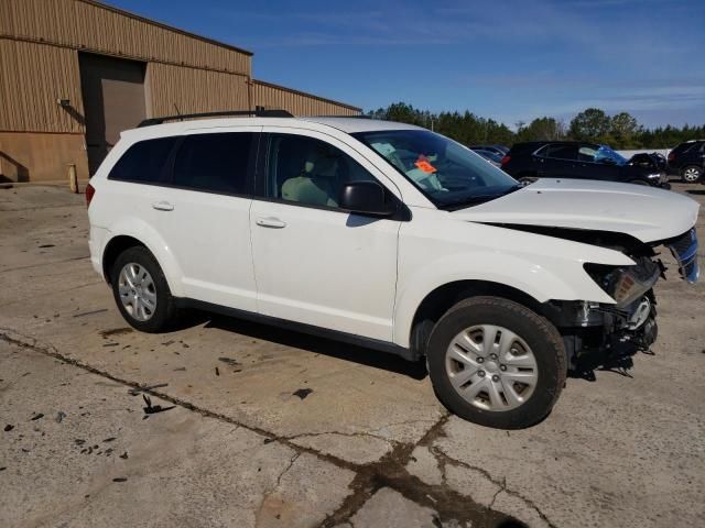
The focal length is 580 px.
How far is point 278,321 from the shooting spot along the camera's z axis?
425 cm

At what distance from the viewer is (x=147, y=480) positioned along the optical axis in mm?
2982

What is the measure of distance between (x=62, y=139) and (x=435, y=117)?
5657 cm

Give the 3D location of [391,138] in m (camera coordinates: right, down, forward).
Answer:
(0.29, -0.92, 4.21)

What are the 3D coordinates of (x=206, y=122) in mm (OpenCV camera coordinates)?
(-1191, -1155, 4707)

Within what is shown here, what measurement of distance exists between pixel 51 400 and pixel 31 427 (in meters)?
0.35

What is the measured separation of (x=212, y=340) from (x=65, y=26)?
18925mm

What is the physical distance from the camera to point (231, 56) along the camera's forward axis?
86.7 ft

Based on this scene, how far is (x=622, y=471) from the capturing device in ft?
9.88

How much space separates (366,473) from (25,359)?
3.11 metres

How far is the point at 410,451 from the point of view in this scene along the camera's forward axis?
126 inches

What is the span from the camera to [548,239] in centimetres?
319

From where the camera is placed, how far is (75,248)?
30.7 ft

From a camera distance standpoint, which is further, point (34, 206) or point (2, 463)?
point (34, 206)

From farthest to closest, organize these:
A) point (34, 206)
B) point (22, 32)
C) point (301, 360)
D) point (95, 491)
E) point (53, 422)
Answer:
point (22, 32)
point (34, 206)
point (301, 360)
point (53, 422)
point (95, 491)

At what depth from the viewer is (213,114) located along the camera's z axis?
184 inches

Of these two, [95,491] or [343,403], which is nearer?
[95,491]

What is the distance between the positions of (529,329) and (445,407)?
831mm

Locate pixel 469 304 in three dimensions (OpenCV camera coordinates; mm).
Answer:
(687, 236, 3381)

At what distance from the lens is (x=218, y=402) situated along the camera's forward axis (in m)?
3.81

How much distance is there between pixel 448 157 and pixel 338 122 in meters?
0.88

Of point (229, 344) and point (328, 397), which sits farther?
point (229, 344)

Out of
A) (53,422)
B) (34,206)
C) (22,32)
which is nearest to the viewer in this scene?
(53,422)
